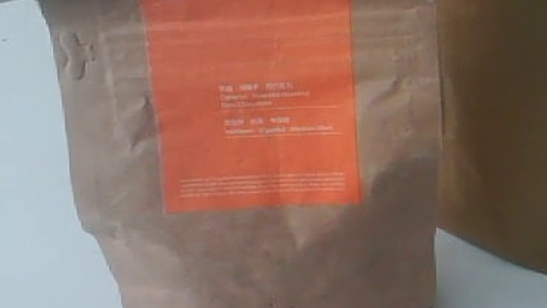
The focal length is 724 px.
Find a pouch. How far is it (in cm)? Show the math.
Pixel: (250, 148)
Edges: (73, 185), (438, 159)
Apparent span = sqrt((438 - 73)**2 + (185 - 159)**2) = 366 px
Physical span ~ 12.1 cm
Distance from the camera = focal length * physical span / apparent span = 724 * 12.1 / 366 = 23.9 cm
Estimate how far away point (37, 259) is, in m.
0.373
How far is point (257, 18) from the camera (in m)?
0.226
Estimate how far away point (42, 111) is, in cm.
49.4
